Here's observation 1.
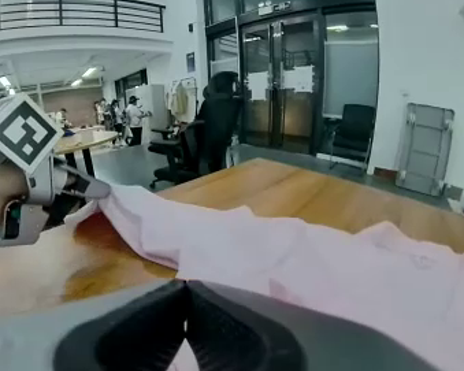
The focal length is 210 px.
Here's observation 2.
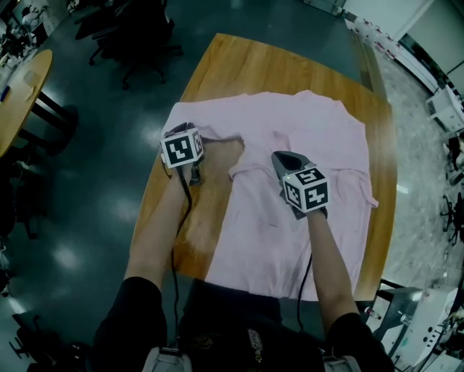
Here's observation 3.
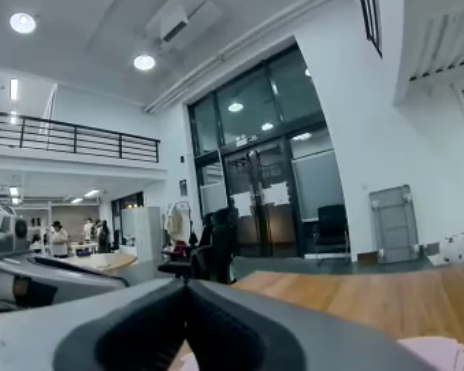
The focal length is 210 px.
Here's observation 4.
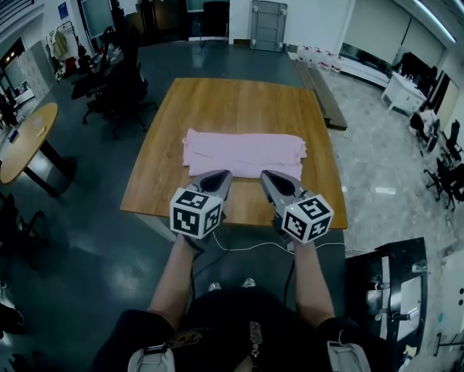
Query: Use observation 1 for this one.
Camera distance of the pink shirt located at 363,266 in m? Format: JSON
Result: {"result_m": 0.27}
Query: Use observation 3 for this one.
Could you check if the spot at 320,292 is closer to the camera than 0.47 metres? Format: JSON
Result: {"result": false}
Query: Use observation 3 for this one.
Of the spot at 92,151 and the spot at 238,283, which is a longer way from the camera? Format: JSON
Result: {"result": "spot at 92,151"}
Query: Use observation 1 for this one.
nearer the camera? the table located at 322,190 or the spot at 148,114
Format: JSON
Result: {"result": "table located at 322,190"}
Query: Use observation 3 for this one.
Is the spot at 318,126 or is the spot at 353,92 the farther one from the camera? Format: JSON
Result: {"result": "spot at 318,126"}
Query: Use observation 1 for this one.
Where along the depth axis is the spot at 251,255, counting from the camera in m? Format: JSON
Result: {"result_m": 0.28}
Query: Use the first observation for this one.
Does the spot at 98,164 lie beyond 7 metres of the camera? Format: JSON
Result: {"result": false}
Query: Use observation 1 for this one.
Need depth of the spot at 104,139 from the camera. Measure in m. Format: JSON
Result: {"result_m": 1.43}
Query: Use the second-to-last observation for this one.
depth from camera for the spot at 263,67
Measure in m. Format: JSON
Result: {"result_m": 4.69}
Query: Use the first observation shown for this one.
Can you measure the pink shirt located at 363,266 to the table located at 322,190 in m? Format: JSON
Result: {"result_m": 0.27}
